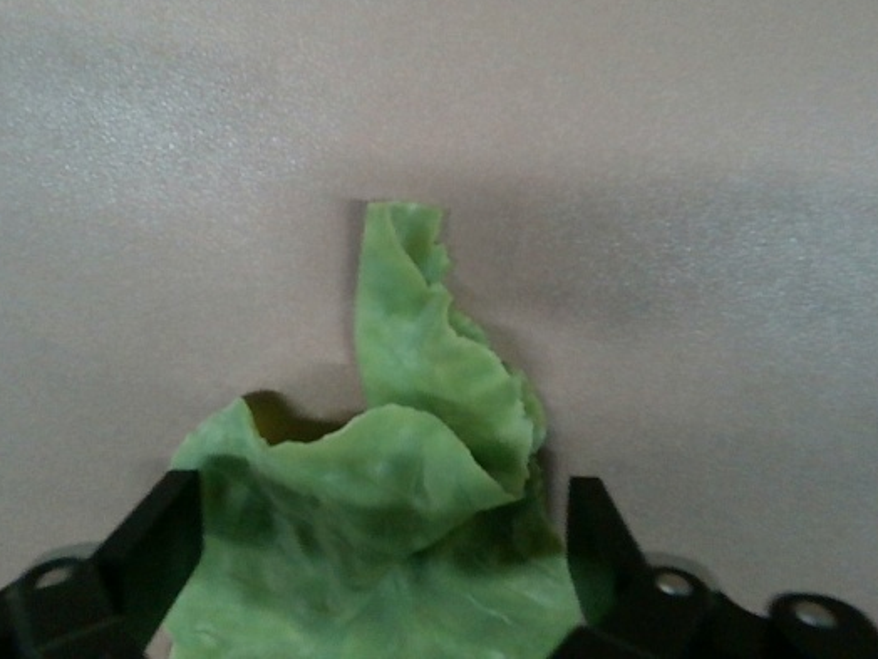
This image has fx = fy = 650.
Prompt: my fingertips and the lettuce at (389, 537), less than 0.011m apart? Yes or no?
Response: no

